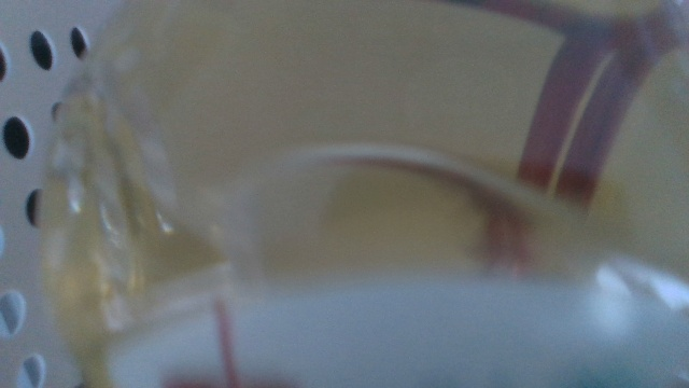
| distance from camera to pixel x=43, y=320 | 6.3 inches |
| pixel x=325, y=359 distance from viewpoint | 7.5 inches |
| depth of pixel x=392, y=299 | 7.9 inches |
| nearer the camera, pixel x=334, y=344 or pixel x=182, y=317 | Pixel x=182, y=317 |
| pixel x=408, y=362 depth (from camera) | 7.7 inches |
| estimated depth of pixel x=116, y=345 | 7.1 inches |
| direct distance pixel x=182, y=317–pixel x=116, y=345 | 3.9 inches |
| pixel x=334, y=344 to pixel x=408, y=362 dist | 1.2 inches |
